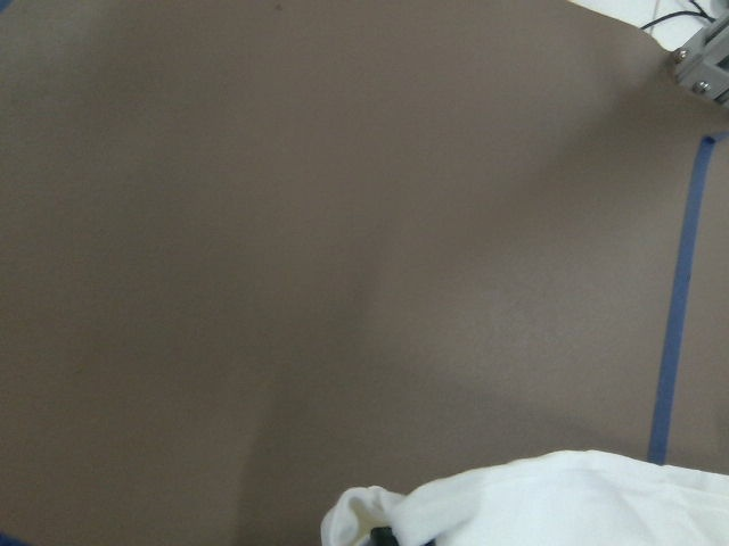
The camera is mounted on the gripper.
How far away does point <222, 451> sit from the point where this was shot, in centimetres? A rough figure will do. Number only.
22
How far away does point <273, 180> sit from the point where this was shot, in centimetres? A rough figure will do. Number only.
27
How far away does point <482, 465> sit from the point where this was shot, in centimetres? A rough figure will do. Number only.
24
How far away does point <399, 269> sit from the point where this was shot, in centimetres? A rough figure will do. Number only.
27
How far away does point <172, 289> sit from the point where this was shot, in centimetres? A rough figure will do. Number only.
24
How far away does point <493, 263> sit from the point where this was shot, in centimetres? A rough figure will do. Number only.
28
